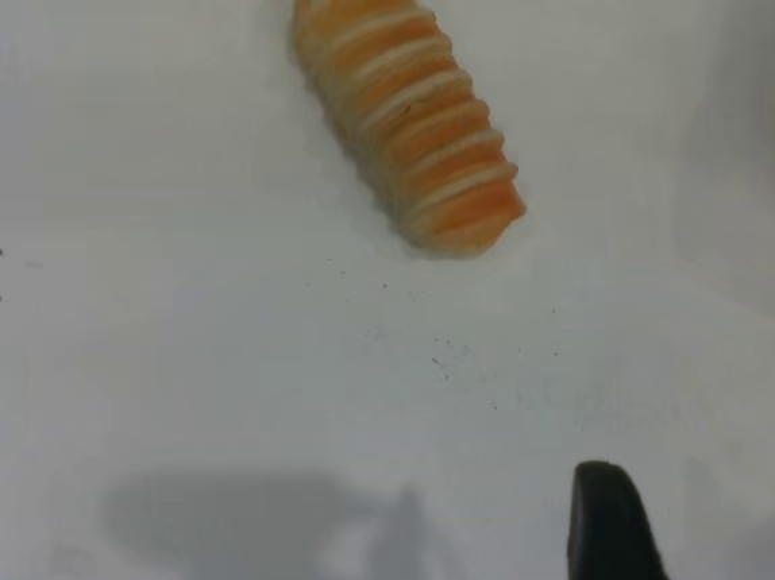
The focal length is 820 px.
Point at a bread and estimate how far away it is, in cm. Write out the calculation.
Pixel: (407, 111)
Endpoints: (348, 149), (470, 79)
Size in pixels = √((470 - 348)² + (149 - 79)²) = 141 px
Real size ≈ 5.7 cm
Depth = focal length × real size / size in pixels = 820 × 5.7 / 141 = 33.1 cm
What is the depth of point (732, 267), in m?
0.379
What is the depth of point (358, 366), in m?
0.333
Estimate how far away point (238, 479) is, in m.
0.313
